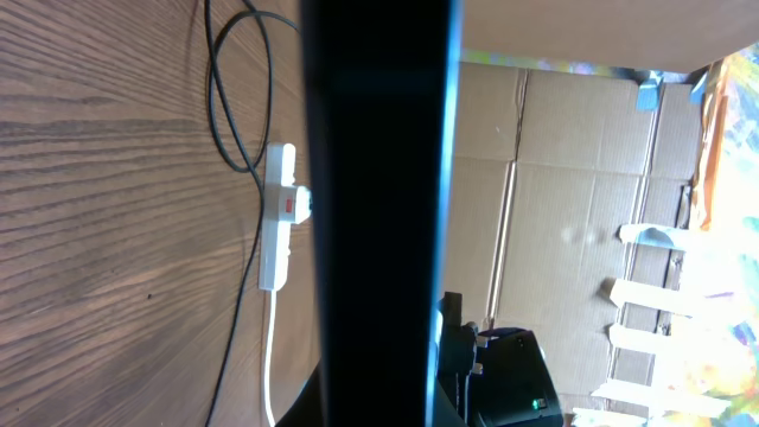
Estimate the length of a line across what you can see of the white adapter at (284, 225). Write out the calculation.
Actual span ≈ 20.8 cm
Edges: (280, 289), (291, 143)
Span in pixels = √((291 - 280)² + (289 - 143)²) = 146 px
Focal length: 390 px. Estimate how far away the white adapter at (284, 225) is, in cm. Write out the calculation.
Distance = focal length × actual span / span in pixels = 390 × 20.8 / 146 = 55.6 cm
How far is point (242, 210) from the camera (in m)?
0.454
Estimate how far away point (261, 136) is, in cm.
48.9
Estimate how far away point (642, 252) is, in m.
0.896
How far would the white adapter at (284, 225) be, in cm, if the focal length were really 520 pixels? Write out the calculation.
Distance = focal length × actual span / span in pixels = 520 × 20.8 / 146 = 74.1 cm
